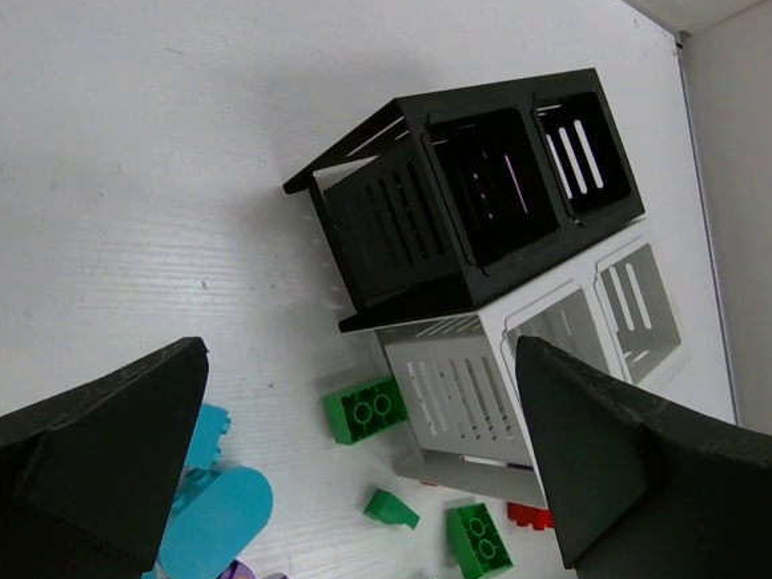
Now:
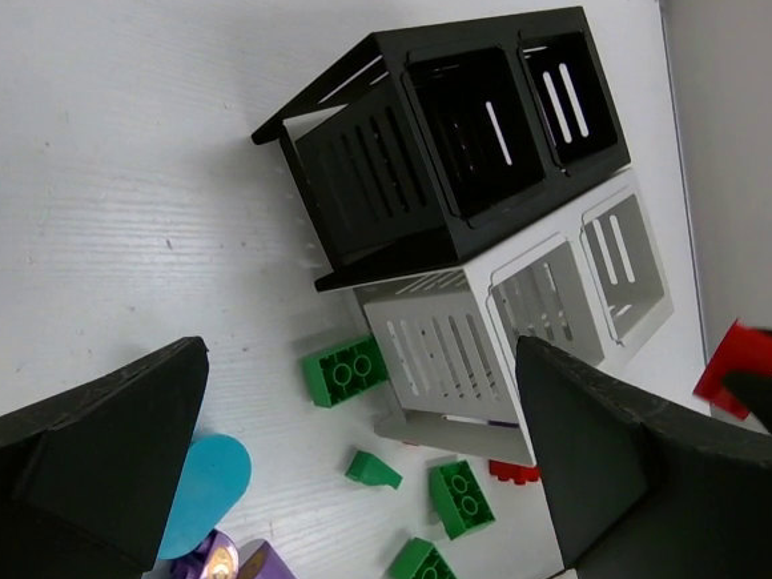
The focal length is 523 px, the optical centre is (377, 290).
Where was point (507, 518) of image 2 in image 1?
[526, 565]
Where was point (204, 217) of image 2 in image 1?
[237, 261]
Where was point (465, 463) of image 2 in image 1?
[482, 506]
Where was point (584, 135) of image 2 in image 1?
[599, 186]
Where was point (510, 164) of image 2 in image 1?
[526, 212]
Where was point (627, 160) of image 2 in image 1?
[641, 211]
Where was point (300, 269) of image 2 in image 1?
[324, 310]
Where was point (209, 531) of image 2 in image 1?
[230, 562]
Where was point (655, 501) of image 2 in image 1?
on the gripper
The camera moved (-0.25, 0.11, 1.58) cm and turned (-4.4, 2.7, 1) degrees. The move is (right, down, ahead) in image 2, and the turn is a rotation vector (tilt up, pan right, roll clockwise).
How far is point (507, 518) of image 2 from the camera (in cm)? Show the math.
Same point in image 1: (526, 565)
Lens distortion: small
With the camera's turn undone = (526, 565) rotated by (4.4, -2.7, -1) degrees = (499, 510)
Parallax in x = 499 − 507 = -8 px, too small to triangulate
Estimated depth ≈ 42.6 cm
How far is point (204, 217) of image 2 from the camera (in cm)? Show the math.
Same point in image 1: (237, 261)
Lens distortion: small
With the camera's turn undone = (237, 261) rotated by (4.4, -2.7, -1) degrees = (208, 222)
Parallax in y = 222 − 217 = 5 px, too small to triangulate
Estimated depth ≈ 30.1 cm
